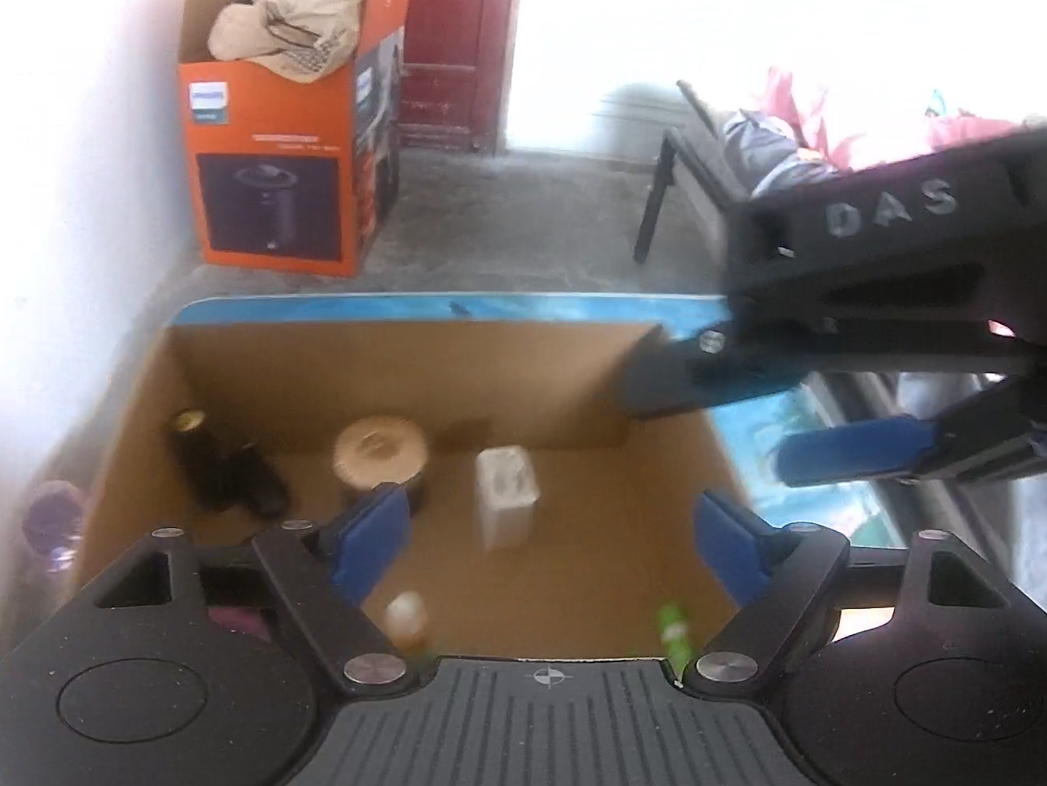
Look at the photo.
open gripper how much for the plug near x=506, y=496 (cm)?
Approx. 3.5 cm.
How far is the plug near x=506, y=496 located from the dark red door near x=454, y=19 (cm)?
Approx. 171.4 cm.
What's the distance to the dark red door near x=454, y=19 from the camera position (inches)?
Approx. 61.6 in.
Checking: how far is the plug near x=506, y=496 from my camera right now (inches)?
Approx. 12.4 in.
